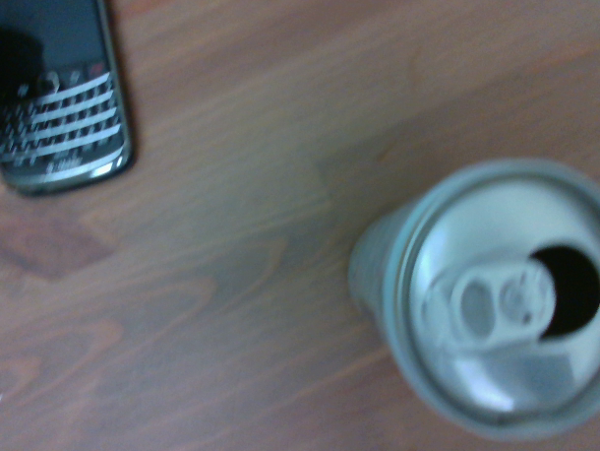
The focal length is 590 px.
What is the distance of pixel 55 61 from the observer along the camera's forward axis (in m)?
0.219

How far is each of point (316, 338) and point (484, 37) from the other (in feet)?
0.430

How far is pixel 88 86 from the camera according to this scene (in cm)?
22.0

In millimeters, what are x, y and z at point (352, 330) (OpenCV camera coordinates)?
(20, 40, 227)

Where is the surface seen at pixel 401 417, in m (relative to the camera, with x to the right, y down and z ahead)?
(0.038, 0.072, 0.226)

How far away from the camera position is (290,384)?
0.226m

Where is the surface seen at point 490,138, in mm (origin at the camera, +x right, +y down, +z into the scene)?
(72, -33, 227)

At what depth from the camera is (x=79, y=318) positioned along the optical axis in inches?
8.94

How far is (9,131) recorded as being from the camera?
220mm

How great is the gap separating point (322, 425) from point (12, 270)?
13.0 cm

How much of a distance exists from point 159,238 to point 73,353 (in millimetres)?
53

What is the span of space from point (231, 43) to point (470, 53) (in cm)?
9.1

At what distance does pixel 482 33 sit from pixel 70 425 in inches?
8.42

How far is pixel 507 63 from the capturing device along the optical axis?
0.746 feet

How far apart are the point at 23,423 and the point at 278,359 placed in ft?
0.321

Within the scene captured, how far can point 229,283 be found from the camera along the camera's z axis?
0.227 m

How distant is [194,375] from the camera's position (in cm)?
22.7

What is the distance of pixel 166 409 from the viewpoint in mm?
226
